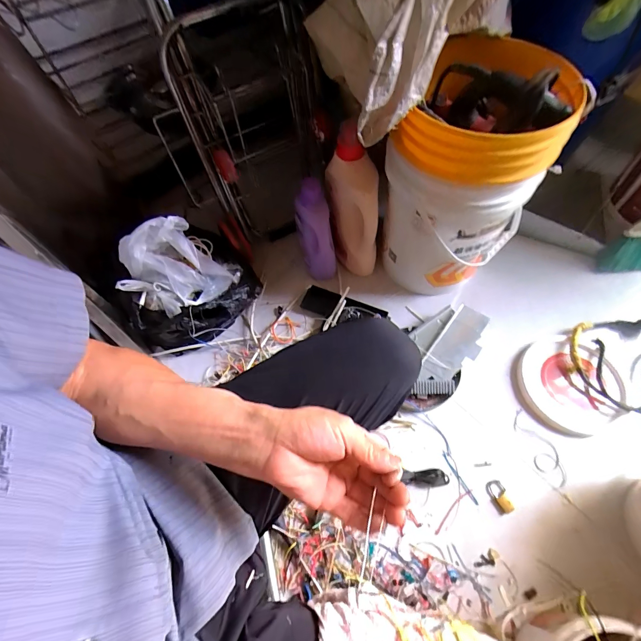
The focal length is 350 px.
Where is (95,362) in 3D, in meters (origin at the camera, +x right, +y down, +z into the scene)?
(-0.227, 0.043, 0.352)

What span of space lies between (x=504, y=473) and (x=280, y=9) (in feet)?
3.51

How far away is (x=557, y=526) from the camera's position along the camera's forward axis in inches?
26.22

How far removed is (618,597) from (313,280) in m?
0.91

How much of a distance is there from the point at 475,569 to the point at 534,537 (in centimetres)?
12.9

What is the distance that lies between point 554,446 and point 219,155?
949 mm

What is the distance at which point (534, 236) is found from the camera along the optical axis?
0.96 metres

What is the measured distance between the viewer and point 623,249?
35.29 inches

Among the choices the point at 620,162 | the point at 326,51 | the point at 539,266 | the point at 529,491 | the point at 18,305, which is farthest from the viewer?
the point at 620,162

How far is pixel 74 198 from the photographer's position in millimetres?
773

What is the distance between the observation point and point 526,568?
0.64 meters

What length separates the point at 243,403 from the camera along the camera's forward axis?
1.109ft

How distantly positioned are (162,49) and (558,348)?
41.19 inches

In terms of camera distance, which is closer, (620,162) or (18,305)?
(18,305)

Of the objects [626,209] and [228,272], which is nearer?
[228,272]

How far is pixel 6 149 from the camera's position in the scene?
2.261 ft

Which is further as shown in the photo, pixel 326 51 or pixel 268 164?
pixel 268 164

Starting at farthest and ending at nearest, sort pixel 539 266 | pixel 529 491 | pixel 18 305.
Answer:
pixel 539 266
pixel 529 491
pixel 18 305

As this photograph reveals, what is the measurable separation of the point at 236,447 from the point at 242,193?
748mm

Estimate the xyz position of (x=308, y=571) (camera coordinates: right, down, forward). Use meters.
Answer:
(-0.021, 0.465, 0.647)

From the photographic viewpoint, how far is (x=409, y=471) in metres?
0.72

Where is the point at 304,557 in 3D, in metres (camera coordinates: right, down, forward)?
(-0.029, 0.446, 0.657)

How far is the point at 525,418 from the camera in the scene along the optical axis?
2.500ft
